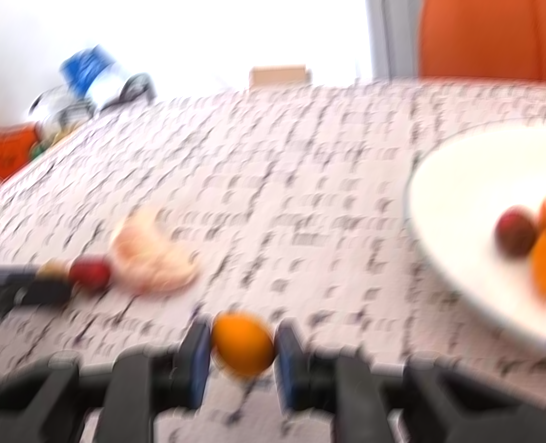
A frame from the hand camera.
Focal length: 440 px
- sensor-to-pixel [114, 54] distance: 1.9 m.
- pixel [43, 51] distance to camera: 2.0 m.
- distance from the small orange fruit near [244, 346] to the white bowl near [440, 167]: 0.2 m.
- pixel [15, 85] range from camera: 2.1 m.
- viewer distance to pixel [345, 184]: 0.3 m.
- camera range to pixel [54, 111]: 1.9 m.
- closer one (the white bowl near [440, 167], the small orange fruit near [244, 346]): The small orange fruit.
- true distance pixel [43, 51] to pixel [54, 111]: 0.4 m.
